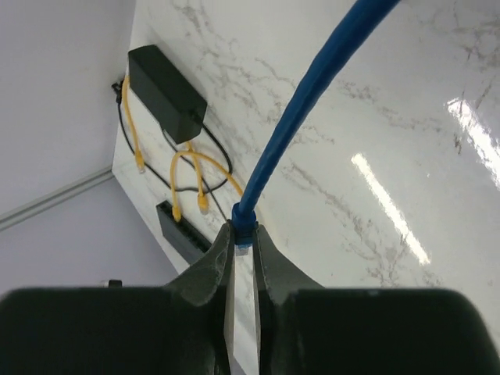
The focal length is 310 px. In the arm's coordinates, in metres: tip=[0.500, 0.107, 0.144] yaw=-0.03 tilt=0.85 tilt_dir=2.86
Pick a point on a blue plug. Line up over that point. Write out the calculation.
Blue plug: at (243, 234)
Going straight down, the gripper lands at: (374, 143)
Gap right in the image ≈ 0.006 m (measured in the arm's xy plane; from this camera angle, the point appears left of the landing spot)
Gap up in the image ≈ 0.007 m (measured in the arm's xy plane; from this camera angle, the point appears below the landing spot)
Image right, in the arm's axes = (cos(yaw), sin(yaw)) = (cos(-0.03), sin(-0.03)) = (1.000, -0.030)
Image up, in the arm's axes = (-sin(yaw), cos(yaw)) = (0.030, 1.000)
Move = gap right × image right + gap up × image up = 0.006 × (1.000, -0.030) + 0.007 × (0.030, 1.000) = (0.006, 0.007) m
Goal = tip + move = (0.500, 0.107) + (0.006, 0.007) = (0.506, 0.114) m
Distance to move = √(0.006² + 0.007²) = 0.009 m
Lined up before moving (within 0.02 m)? 0.009 < 0.02, so yes
